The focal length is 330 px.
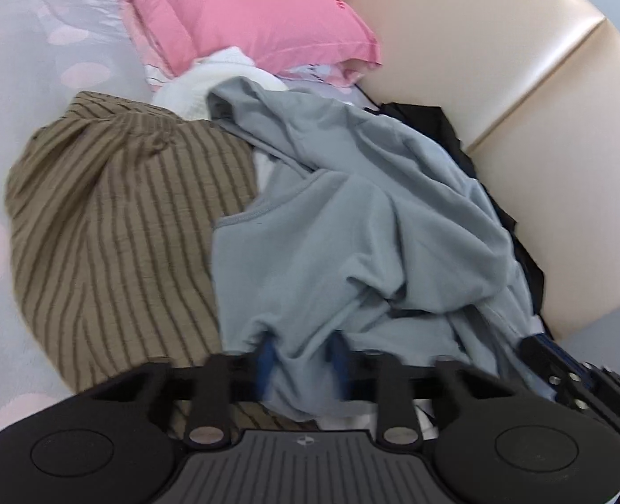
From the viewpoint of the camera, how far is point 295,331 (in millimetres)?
139

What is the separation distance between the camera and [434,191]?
185 mm

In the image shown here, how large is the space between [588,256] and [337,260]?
24.56 inches

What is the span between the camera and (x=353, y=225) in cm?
16.7

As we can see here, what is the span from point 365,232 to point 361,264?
1.8cm

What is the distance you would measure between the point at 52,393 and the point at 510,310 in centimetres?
29.9

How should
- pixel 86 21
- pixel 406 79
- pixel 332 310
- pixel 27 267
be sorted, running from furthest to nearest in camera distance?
pixel 406 79, pixel 86 21, pixel 27 267, pixel 332 310

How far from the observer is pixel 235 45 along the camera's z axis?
1.332 feet

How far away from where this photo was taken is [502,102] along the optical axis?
0.504 metres

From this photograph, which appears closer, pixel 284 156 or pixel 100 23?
pixel 284 156

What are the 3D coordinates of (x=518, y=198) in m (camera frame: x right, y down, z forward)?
(0.408, -0.107, 0.548)

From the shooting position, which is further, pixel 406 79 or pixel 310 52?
pixel 406 79

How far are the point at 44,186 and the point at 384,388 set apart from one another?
26.0 centimetres

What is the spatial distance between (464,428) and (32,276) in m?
0.249

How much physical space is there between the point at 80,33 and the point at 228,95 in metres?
0.392

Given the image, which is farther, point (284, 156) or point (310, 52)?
point (310, 52)

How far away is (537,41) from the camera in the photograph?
406 millimetres

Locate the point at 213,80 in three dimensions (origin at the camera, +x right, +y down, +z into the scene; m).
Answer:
(-0.108, -0.196, 0.330)

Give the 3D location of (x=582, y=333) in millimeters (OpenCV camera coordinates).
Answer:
(619, 179, 540)

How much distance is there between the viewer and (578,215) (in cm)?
47.4

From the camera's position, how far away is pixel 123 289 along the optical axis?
17.9 centimetres

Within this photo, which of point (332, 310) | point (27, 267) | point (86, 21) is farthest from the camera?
point (86, 21)

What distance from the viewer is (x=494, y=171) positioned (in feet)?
1.855
